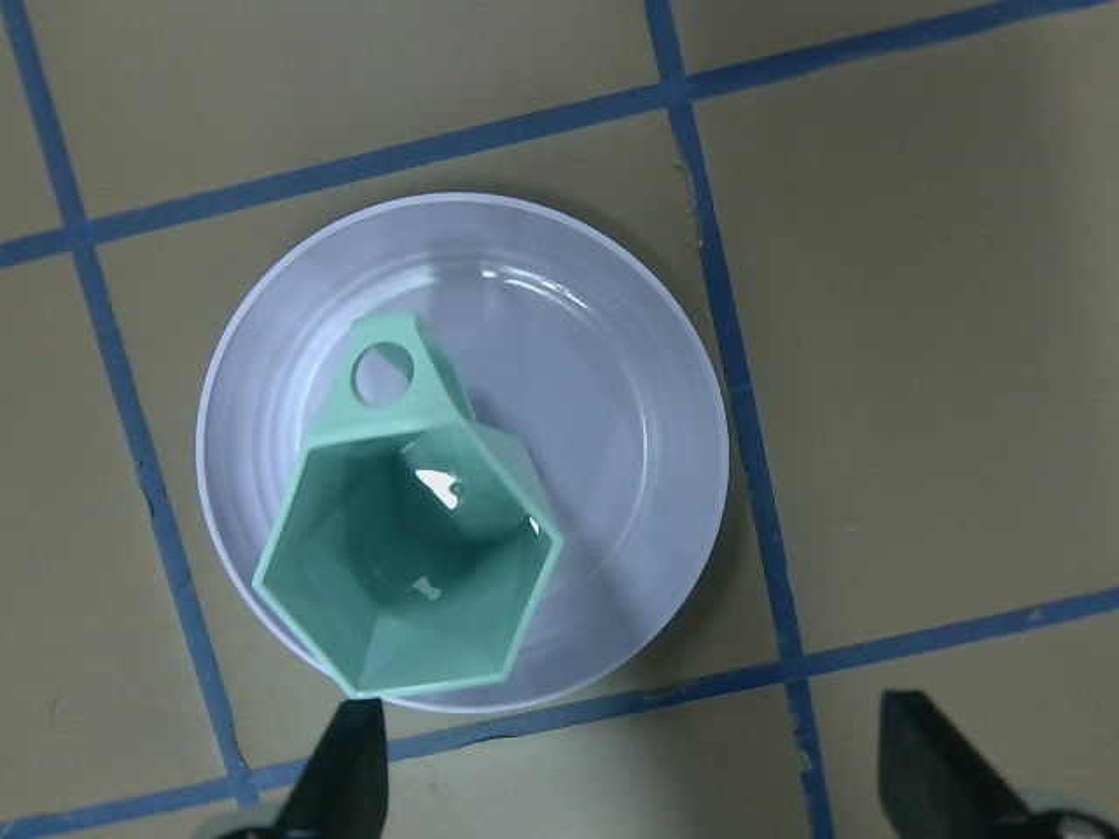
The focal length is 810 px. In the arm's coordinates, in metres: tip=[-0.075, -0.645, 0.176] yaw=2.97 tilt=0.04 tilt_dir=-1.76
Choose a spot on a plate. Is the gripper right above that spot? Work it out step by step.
Plate: at (572, 348)
Where the gripper would land: (598, 534)
Offset right in the image ≈ -0.008 m
Offset up in the image ≈ 0.076 m
Image right, in the arm's axes = (cos(yaw), sin(yaw)) = (cos(2.97), sin(2.97)) = (-0.985, 0.171)
Image up, in the arm's axes = (-sin(yaw), cos(yaw)) = (-0.171, -0.985)
Move = offset right · image right + offset up · image up = -0.008 · (-0.985, 0.171) + 0.076 · (-0.171, -0.985) = (-0.005, -0.076) m
New position = tip + move = (-0.075, -0.645) + (-0.005, -0.076) = (-0.080, -0.721) m
Distance to move = √((-0.005)² + (-0.076)²) = 0.076 m
Lined up (within 0.02 m)? 0.076 ≥ 0.02, so no
